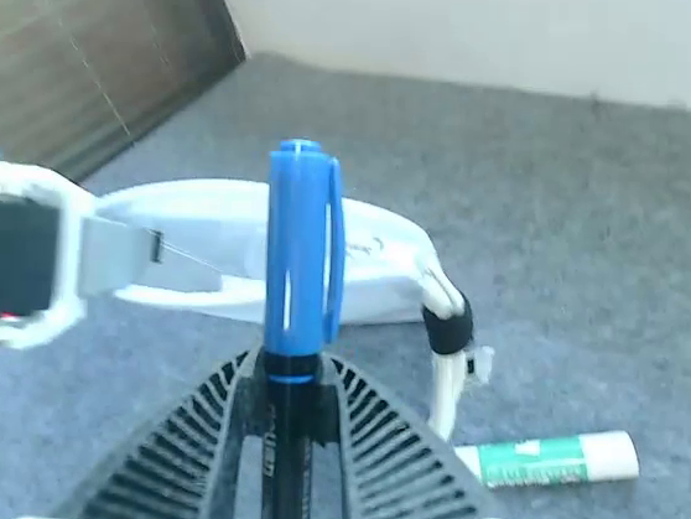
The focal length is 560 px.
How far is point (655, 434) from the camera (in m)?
0.271
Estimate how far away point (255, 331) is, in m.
0.395
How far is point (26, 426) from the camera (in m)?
0.397
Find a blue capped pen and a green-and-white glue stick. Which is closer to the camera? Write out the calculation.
Blue capped pen: at (302, 248), depth ≈ 11.9 cm
Green-and-white glue stick: at (546, 457), depth ≈ 26.1 cm
Compare the depths: 11.9 < 26.1
Closer to the camera: blue capped pen
